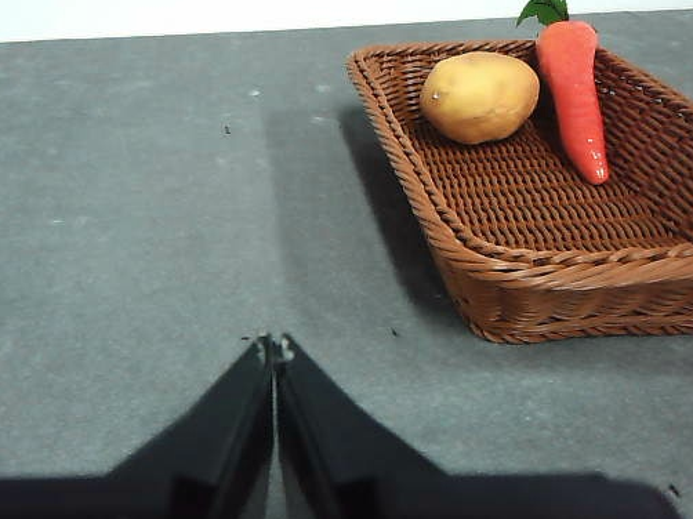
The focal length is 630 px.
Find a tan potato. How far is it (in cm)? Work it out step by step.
Location: (479, 95)
Edges: (422, 86), (533, 109)
Apparent size = sqrt((533 - 422)**2 + (109 - 86)**2) = 113 px
Physical size ~ 7.7 cm
Depth = focal length * physical size / apparent size = 630 * 7.7 / 113 = 42.9 cm
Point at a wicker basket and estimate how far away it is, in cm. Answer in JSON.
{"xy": [544, 254], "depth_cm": 24.4}
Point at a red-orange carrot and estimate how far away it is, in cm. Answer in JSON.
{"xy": [569, 42], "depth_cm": 44.2}
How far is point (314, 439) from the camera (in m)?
0.087
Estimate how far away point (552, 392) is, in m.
0.271
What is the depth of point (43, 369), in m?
0.286
